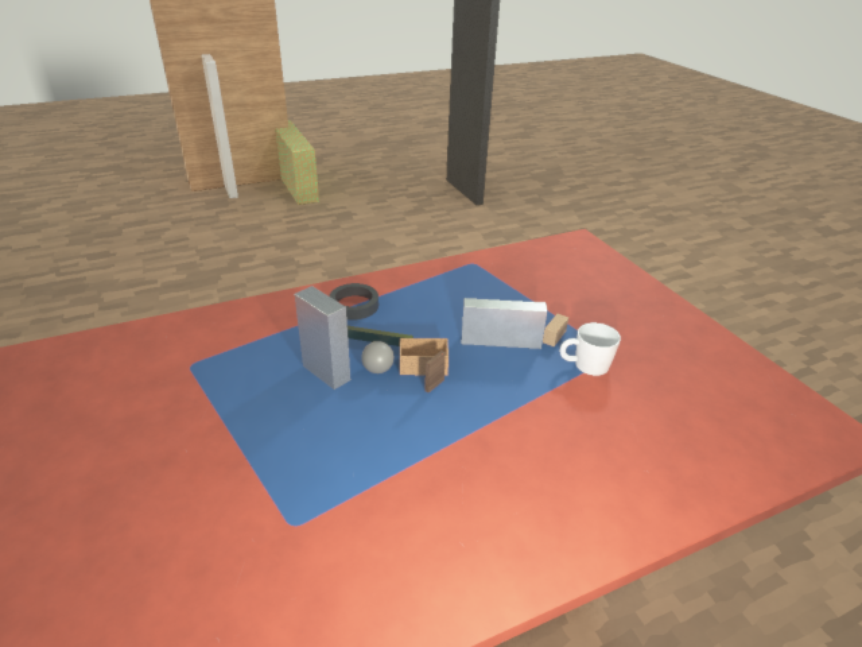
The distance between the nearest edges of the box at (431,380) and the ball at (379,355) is 73 millimeters.
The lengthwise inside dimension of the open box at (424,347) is 81 millimeters.
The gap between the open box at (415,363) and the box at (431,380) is 10 millimeters.
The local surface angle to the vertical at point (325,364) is 0°.
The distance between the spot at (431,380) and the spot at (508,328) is 194 millimeters.
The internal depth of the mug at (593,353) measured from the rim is 59 millimeters.
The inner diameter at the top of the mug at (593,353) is 71 millimeters.
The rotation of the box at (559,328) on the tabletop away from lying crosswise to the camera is 58°.
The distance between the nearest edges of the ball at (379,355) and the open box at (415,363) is 11 millimeters.
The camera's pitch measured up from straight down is 54°.
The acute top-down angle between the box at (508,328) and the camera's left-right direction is 4°.
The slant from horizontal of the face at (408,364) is 90°.
